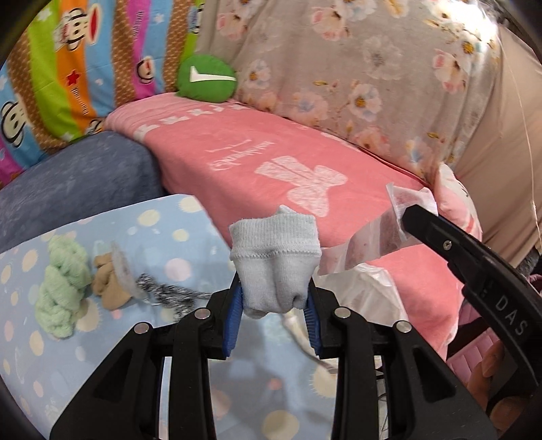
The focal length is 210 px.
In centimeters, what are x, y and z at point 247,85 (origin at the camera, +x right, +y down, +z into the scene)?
(-13.4, -74.0, 96.8)

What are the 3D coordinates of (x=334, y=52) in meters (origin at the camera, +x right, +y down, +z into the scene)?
(0.278, -0.738, 0.670)

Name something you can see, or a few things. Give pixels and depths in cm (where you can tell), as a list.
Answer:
- blue dotted tablecloth [163, 237]: 36.2 cm
- green fluffy cloth [63, 288]
- tan sock [107, 281]: 23.5 cm
- leopard-print strip [169, 293]: 26.8 cm
- rolled light-grey sock [275, 261]: 9.8 cm

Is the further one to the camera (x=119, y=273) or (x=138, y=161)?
(x=138, y=161)

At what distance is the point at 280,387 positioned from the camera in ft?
0.72

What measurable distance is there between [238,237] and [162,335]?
0.204 feet

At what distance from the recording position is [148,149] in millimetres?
608

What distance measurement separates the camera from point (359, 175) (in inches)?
26.72

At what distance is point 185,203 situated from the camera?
1.471ft

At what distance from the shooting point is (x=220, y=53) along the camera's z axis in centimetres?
89.0

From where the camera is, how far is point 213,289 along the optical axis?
1.035ft

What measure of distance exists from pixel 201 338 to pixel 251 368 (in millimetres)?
234

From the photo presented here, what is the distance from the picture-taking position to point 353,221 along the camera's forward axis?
48.1 centimetres

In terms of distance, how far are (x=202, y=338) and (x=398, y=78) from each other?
1.01 metres

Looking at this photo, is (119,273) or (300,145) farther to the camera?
(300,145)

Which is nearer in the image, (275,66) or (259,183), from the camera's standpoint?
(259,183)

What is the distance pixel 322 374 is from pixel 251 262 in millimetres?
271

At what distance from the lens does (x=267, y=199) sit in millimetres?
463
